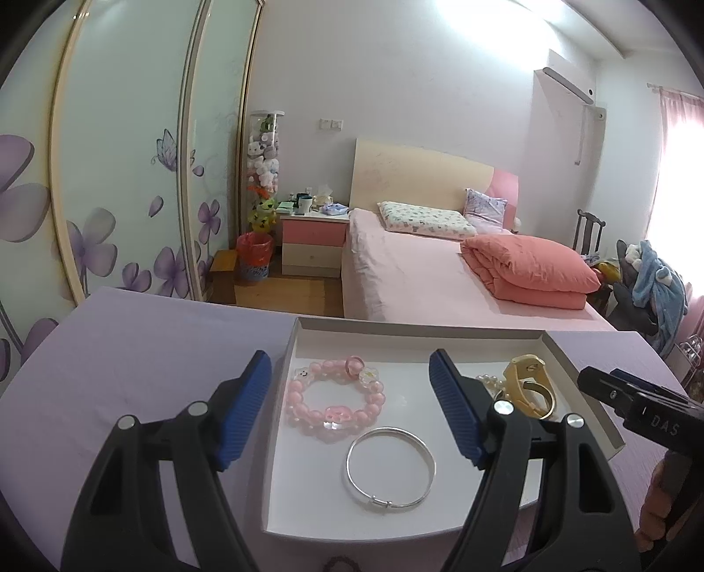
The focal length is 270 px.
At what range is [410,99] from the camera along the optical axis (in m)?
1.674

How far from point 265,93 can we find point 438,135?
4.519ft

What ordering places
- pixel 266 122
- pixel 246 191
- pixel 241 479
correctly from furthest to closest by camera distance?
pixel 246 191 > pixel 266 122 > pixel 241 479

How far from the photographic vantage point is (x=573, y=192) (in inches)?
80.12

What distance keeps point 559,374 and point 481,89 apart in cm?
236.7

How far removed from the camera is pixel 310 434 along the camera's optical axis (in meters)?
0.187

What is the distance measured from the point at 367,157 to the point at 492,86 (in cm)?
134.1

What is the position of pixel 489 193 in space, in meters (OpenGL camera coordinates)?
(1.163, 0.790, -1.973)

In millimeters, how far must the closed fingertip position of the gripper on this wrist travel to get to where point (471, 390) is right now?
64

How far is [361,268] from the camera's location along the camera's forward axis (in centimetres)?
125.7

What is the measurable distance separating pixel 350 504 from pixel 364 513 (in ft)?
0.038

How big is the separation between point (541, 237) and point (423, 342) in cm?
279.3

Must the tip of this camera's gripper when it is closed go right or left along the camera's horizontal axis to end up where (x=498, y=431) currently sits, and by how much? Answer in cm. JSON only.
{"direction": "right", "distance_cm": 4.4}

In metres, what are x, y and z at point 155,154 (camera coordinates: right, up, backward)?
(-0.824, 0.558, -0.814)

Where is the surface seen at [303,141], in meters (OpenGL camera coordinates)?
(-0.355, 1.095, -1.798)

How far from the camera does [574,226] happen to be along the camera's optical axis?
2.220m

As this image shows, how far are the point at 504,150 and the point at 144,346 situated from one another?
258.9 centimetres

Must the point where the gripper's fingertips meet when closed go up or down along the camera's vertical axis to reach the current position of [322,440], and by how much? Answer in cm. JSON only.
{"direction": "down", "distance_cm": 8.4}

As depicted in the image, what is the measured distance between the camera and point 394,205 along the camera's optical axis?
1.865 metres

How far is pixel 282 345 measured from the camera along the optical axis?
0.277m

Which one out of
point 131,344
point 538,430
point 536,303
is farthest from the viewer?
point 536,303

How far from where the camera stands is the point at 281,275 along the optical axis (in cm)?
191.3

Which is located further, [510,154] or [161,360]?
[510,154]

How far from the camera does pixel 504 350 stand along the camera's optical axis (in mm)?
293

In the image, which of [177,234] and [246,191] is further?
[246,191]

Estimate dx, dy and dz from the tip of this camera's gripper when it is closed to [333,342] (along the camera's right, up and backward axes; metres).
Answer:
(-0.018, -0.022, -0.142)

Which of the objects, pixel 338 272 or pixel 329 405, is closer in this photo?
pixel 329 405
